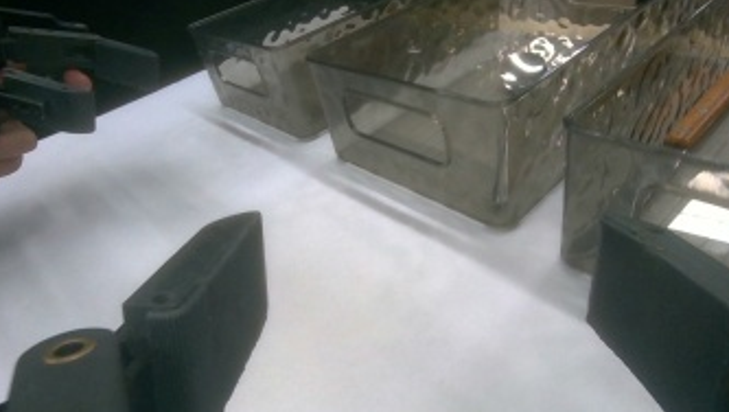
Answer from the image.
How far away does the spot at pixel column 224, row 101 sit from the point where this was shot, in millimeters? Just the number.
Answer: 464
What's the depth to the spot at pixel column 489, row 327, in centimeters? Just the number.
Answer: 20.8
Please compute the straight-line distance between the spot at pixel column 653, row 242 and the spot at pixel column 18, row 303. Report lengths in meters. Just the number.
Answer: 0.334
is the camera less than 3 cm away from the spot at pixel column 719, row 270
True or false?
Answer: False
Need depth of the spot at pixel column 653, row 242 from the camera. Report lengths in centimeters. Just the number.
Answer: 8.2
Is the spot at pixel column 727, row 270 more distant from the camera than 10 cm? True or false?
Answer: False
